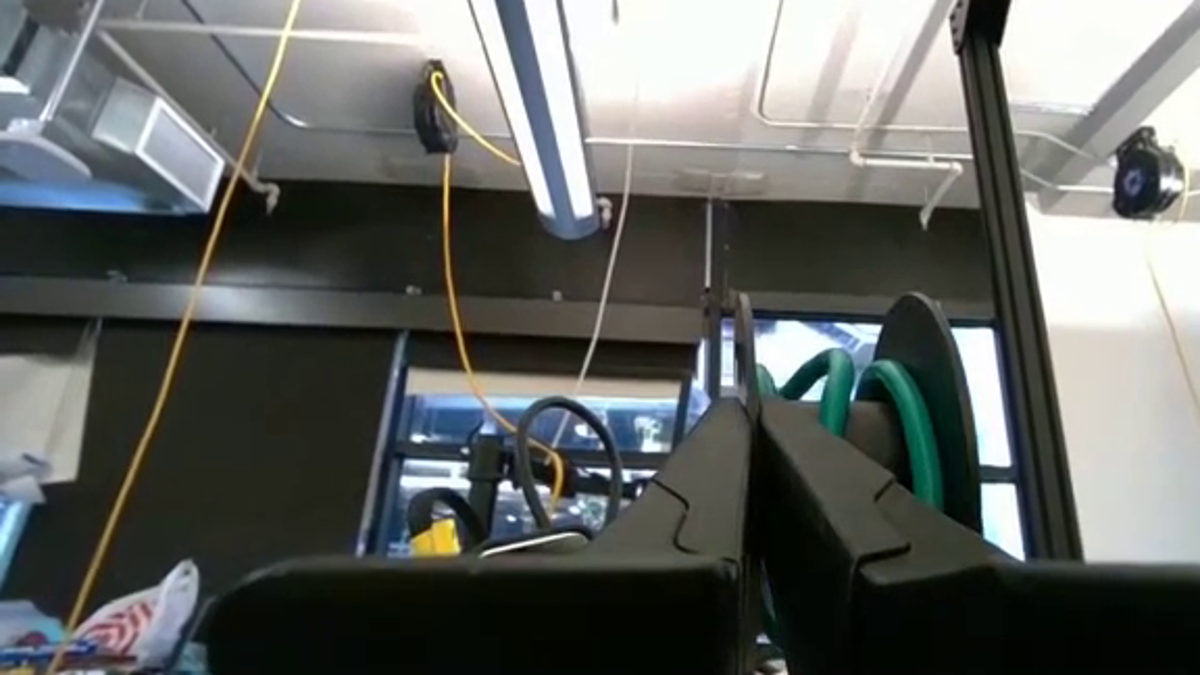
Someone faces the lens and wants the black reel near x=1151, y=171. Starting from the green bend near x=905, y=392, which way should they reach, their right or left?
1: right 2: left
2
If I want to set a napkin beside the black reel on the side facing the green bend, which side of the black reel is that in the image, right or left?
1: left 2: right
1
